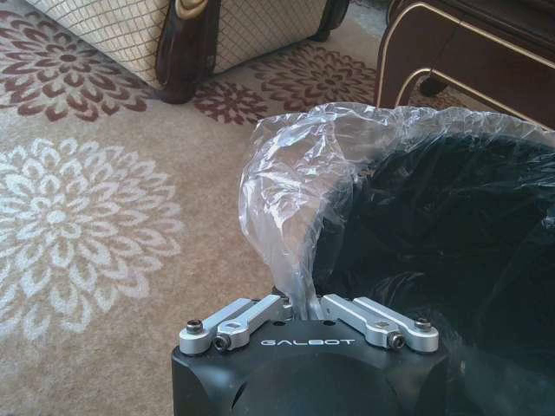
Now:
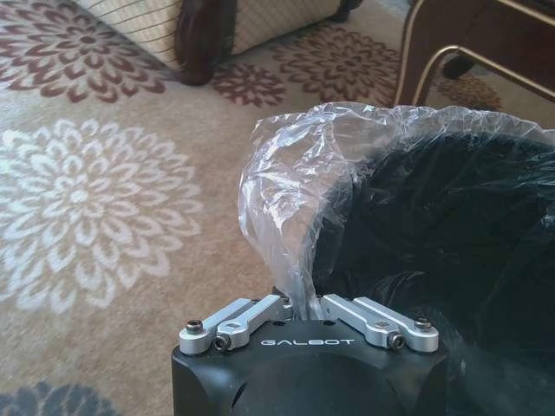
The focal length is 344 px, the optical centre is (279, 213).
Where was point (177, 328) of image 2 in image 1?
[155, 351]
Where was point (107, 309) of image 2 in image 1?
[82, 334]
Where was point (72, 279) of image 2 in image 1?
[46, 303]
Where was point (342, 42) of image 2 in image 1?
[322, 60]
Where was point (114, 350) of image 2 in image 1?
[89, 377]
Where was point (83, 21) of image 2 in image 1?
[64, 39]
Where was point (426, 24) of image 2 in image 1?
[400, 47]
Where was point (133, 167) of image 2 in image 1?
[112, 186]
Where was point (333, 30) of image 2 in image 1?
[314, 50]
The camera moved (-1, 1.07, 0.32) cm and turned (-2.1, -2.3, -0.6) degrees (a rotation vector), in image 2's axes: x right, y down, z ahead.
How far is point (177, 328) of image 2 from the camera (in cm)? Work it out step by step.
Match in image 1: (155, 351)
Lens distortion: small
Without the rotation = (155, 351) rotated by (2.1, 2.3, 0.6) degrees = (171, 334)
Parallax in x = 171 − 177 = -6 px, too small to triangulate
Estimated depth ≈ 53.8 cm
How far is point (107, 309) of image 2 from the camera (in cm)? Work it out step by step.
Match in image 1: (82, 334)
Lens distortion: small
Without the rotation = (82, 334) rotated by (2.1, 2.3, 0.6) degrees = (101, 316)
Parallax in y = 316 − 309 = 7 px, too small to triangulate
Estimated depth ≈ 53.2 cm
